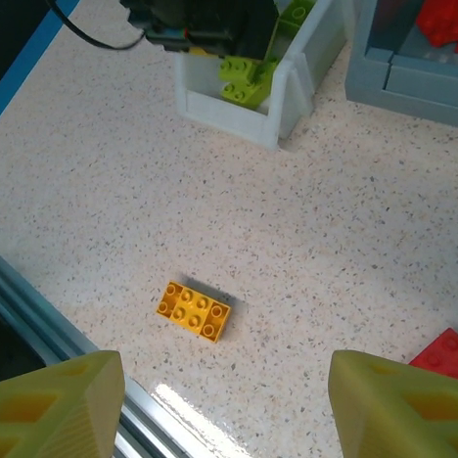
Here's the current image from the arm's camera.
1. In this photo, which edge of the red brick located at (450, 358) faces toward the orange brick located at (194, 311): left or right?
left
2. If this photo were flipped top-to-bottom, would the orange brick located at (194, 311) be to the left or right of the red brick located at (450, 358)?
left
